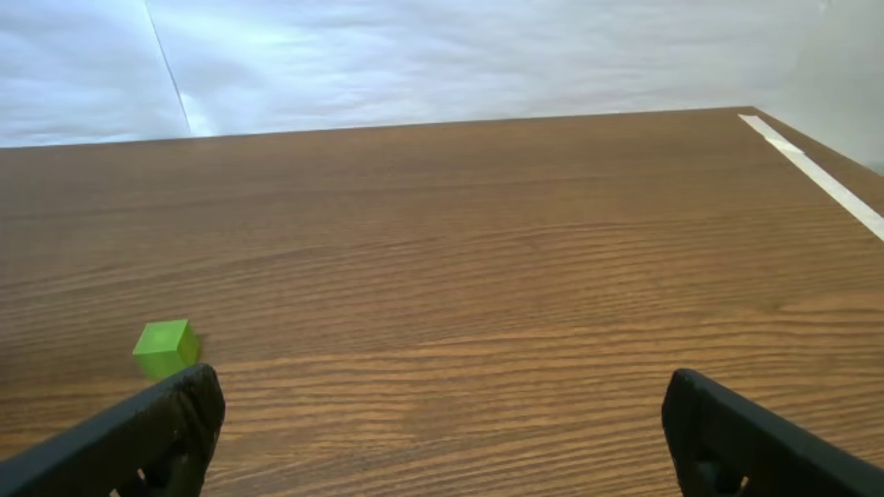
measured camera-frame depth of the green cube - 28.7 centimetres
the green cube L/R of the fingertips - Left
